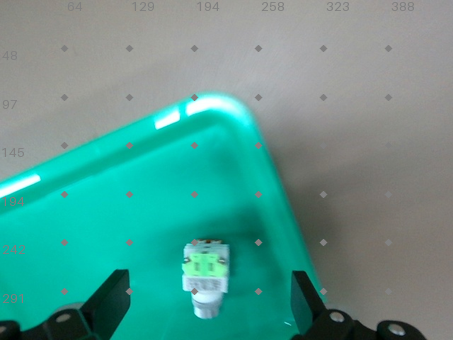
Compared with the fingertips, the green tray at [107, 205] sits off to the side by 10 cm to the left.
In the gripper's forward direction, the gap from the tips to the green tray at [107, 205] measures 9 cm.
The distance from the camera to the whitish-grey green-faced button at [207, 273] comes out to 23 cm.
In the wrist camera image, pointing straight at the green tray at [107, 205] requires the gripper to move up.
